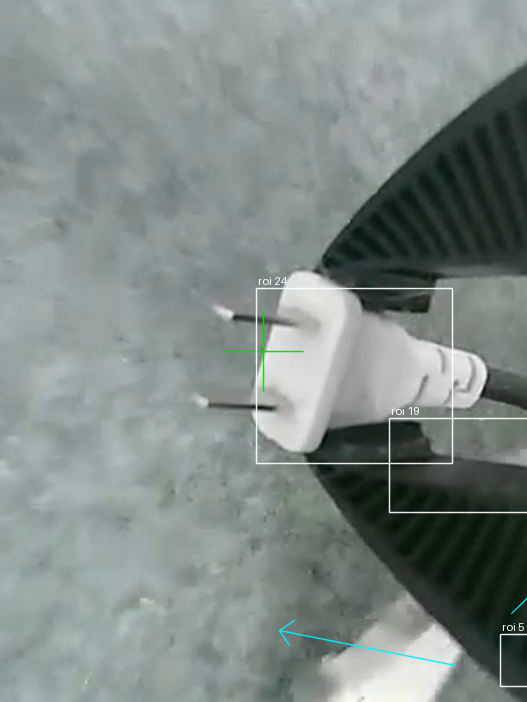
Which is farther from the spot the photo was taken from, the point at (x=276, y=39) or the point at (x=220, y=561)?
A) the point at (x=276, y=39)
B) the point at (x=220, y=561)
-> A)
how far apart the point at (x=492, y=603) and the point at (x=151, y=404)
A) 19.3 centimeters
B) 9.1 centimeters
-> B)
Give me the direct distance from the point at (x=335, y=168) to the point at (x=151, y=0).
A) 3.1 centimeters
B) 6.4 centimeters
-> B)
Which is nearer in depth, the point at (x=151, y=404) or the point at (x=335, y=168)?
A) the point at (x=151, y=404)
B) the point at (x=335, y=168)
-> A)
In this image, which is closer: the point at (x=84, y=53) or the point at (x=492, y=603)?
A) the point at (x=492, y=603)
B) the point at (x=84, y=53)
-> A)
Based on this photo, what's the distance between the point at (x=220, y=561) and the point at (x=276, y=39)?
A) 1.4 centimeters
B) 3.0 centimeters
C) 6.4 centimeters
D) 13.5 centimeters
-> D)
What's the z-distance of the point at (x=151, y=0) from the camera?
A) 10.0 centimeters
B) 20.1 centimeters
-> B)
